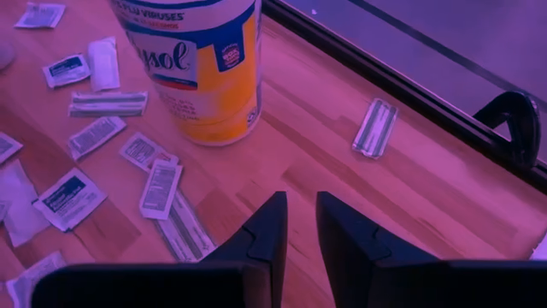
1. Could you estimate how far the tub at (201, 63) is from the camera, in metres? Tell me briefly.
The tub at (201, 63) sits about 0.203m away.
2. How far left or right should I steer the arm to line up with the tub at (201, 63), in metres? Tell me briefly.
It comes to 0.068m left.
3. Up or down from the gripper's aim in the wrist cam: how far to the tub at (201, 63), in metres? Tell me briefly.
0.046m up.
